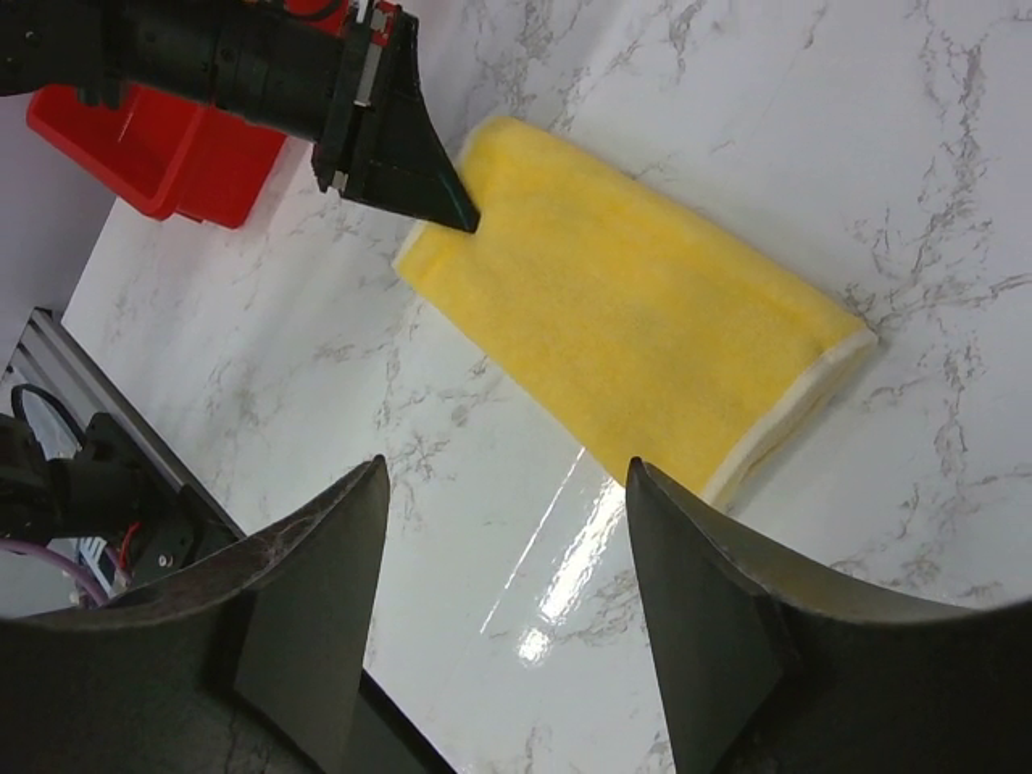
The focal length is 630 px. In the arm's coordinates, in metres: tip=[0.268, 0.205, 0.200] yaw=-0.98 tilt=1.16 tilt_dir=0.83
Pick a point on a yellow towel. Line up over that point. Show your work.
Yellow towel: pixel (671, 345)
Going straight down, the gripper lands at: (695, 506)
Gap right in the picture ≈ -0.001 m
Gap up in the picture ≈ 0.076 m
Picture right, in the arm's axes = (cos(yaw), sin(yaw)) = (cos(-0.98), sin(-0.98)) = (0.557, -0.830)
Picture up, in the arm's axes = (-sin(yaw), cos(yaw)) = (0.830, 0.557)
Move = gap right × picture right + gap up × picture up = -0.001 × (0.557, -0.830) + 0.076 × (0.830, 0.557) = (0.063, 0.043) m
Goal = tip + move = (0.268, 0.205) + (0.063, 0.043) = (0.331, 0.248) m
Length of the move = √(0.063² + 0.043²) = 0.076 m
Lined up before the move (within 0.02 m)? 0.076 ≥ 0.02, so no
